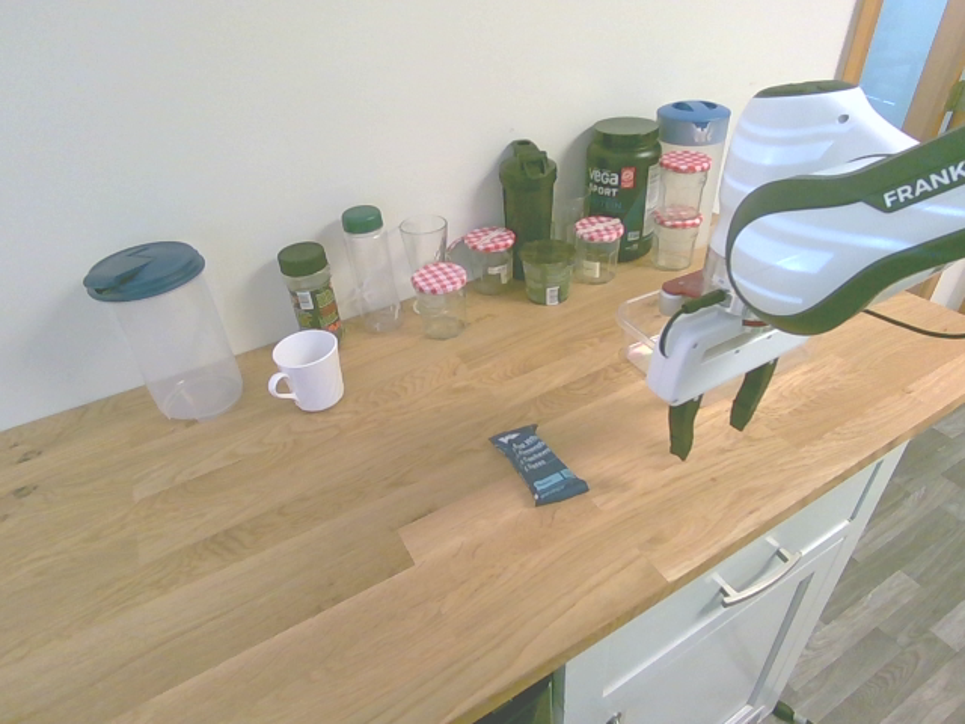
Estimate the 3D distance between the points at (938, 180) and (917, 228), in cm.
2.5
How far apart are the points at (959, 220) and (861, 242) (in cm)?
4.3
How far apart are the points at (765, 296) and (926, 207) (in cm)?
9.6
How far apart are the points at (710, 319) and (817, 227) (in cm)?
17.0
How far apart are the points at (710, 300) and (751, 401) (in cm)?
17.5
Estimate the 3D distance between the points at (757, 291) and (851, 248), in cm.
6.1
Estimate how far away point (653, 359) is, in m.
0.527
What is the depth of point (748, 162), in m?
0.451
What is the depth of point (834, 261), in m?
0.341
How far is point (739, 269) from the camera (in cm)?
39.1
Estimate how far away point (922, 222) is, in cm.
30.8
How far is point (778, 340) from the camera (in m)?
0.569
